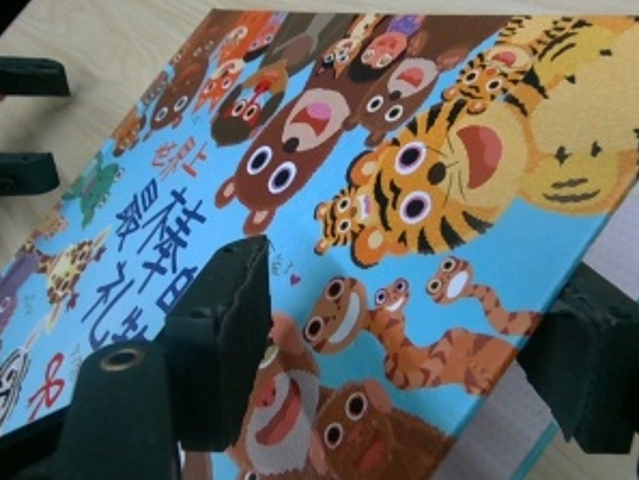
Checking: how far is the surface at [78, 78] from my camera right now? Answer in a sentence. The surface at [78, 78] has a depth from the camera of 0.338 m.
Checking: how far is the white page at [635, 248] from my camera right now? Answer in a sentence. The white page at [635, 248] has a depth from the camera of 0.145 m.
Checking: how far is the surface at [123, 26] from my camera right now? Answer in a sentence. The surface at [123, 26] has a depth from the camera of 0.336 m.
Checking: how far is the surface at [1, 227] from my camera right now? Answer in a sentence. The surface at [1, 227] has a depth from the camera of 0.310 m.
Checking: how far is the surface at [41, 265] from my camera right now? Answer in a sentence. The surface at [41, 265] has a depth from the camera of 0.251 m.
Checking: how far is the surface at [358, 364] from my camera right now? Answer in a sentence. The surface at [358, 364] has a depth from the camera of 0.087 m.
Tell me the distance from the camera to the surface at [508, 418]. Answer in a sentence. Looking through the camera, the surface at [508, 418] is about 0.144 m away.
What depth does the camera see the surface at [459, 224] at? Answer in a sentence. The range from the camera to the surface at [459, 224] is 0.086 m.
